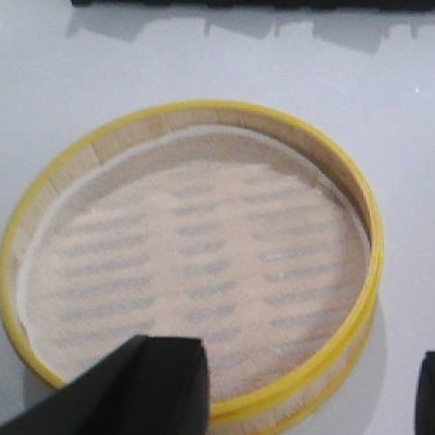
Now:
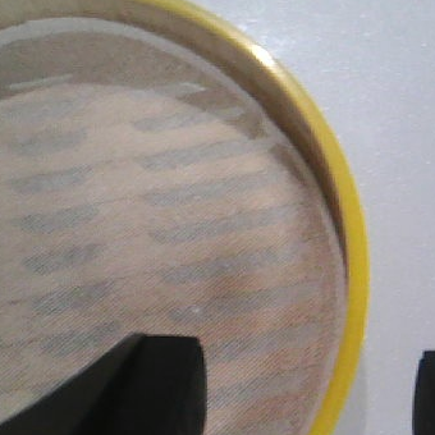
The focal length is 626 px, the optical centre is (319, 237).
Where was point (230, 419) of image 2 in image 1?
[303, 334]
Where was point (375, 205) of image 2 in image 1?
[384, 231]
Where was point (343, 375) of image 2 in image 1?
[372, 286]
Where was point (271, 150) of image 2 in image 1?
[324, 192]
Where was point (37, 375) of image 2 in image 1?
[187, 310]
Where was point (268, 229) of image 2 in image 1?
[322, 233]
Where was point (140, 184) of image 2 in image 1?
[247, 211]
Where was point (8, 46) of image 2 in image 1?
[177, 140]
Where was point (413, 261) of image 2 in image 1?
[410, 261]
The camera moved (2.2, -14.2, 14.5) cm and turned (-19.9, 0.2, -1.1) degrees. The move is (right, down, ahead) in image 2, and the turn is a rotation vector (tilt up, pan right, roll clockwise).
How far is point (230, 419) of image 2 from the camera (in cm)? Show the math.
In image 1: (303, 334)
Lens distortion: small
Corrected for the turn = (303, 334) rotated by (19.9, -0.2, 1.1) degrees = (301, 114)
Parallax in y = 114 - 419 = -305 px
Pixels from centre = 114 - 237 = -123 px
Depth = (focal length * move down - pixels from centre * move ahead) / parallax = (626 * (-14.2) - (-123) * 14.5) / (-305) = (-8889.2 - (-1783.5)) / (-305) = -7105.7 / (-305) = 23.3 cm
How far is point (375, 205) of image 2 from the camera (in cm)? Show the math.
In image 1: (384, 231)
Lens distortion: small
Corrected for the turn = (384, 231) rotated by (19.9, -0.2, 1.1) degrees = (388, 5)
Parallax in y = 5 - 205 = -200 px
Pixels from centre = 5 - 237 = -232 px
Depth = (focal length * move down - pixels from centre * move ahead) / parallax = (626 * (-14.2) - (-232) * 14.5) / (-200) = (-8889.2 - (-3364)) / (-200) = -5525.2 / (-200) = 27.6 cm
